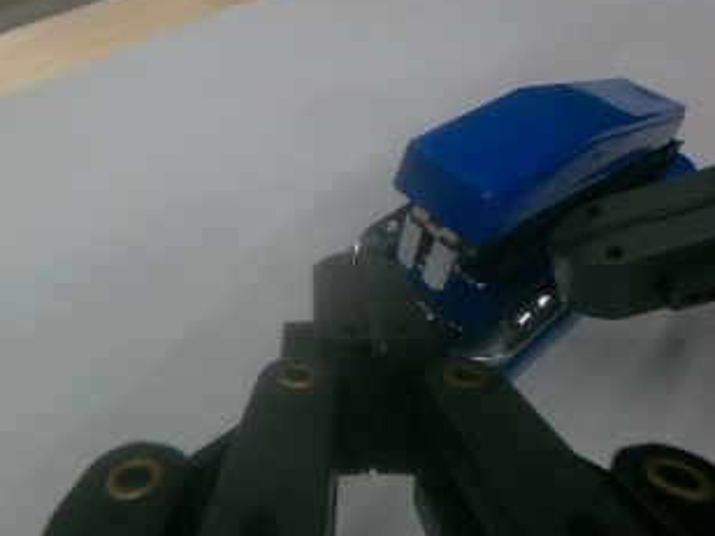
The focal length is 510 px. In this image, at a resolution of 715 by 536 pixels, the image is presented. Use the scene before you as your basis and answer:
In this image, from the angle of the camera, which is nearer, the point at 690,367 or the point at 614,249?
the point at 614,249

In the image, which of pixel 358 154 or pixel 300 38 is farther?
pixel 300 38

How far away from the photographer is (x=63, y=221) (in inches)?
6.34

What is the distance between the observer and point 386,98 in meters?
0.218

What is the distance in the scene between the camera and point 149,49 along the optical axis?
228mm

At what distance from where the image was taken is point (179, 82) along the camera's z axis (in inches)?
8.42

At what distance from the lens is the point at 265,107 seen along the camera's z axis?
0.208 m

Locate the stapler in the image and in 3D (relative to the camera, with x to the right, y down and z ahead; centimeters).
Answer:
(532, 149), at (3.7, -2.5, 11.2)

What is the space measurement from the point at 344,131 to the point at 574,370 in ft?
0.391

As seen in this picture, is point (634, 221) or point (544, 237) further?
point (544, 237)

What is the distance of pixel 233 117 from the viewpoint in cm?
20.2

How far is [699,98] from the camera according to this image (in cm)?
23.4

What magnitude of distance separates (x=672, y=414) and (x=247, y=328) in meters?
0.115

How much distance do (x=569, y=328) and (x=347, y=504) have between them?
0.080 meters

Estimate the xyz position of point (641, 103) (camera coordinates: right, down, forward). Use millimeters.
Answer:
(75, -44, 141)

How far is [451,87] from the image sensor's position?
0.227 metres

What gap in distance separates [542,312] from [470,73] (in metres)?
0.140

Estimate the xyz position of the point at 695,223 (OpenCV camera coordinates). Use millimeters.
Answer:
(67, -9, 108)
